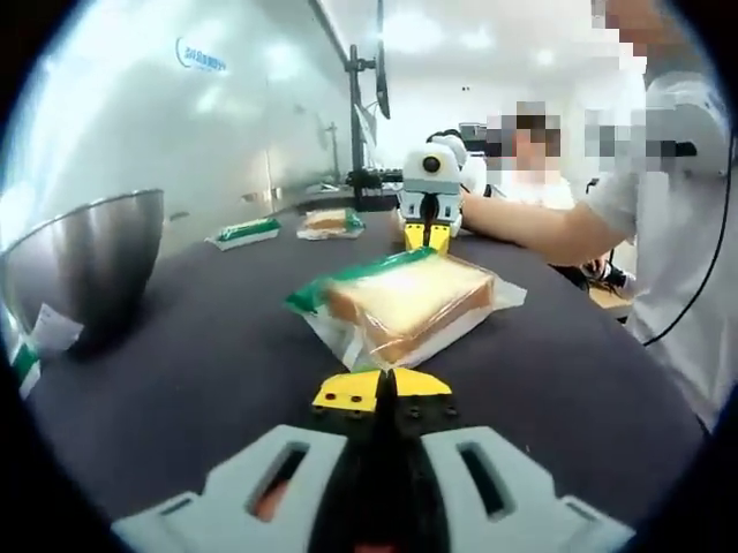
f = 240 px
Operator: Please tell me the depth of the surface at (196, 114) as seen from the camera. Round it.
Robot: about 42cm
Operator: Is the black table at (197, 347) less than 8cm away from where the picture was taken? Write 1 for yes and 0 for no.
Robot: 0
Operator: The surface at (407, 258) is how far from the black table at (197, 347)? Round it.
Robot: about 18cm
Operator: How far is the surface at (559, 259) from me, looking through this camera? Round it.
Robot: about 31cm
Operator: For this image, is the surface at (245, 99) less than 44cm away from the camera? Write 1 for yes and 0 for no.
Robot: 0
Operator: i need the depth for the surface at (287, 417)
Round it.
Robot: about 10cm
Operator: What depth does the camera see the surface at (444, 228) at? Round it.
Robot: about 26cm
